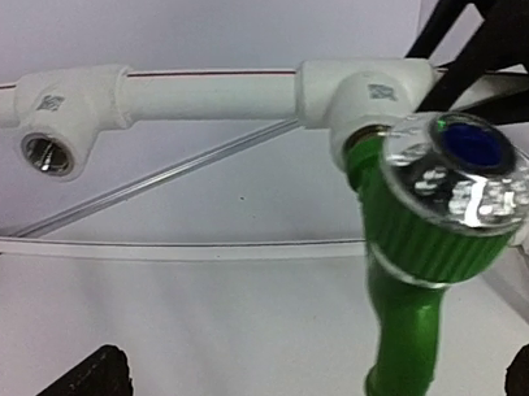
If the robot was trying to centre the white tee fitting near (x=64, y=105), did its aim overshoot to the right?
yes
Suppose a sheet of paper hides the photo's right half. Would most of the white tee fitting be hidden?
no
